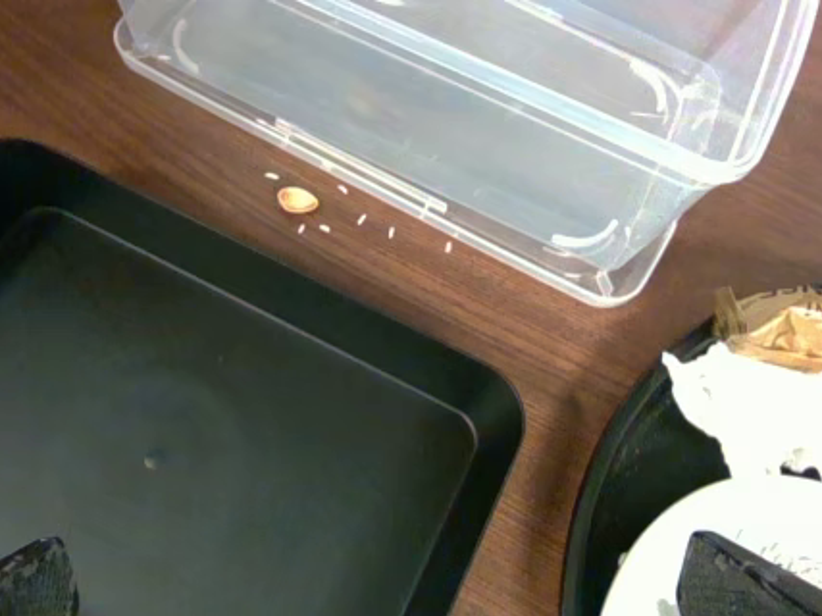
Q1. To tow the small black tray @ (657,459) toward the nearer side edge of the picture, do you pull it right? Answer in JSON.
A1. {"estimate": "yes"}

Q2. Does the black rectangular tray @ (70,374) appear somewhere other than left of the photo's centre? Answer in JSON.
A2. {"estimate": "no"}

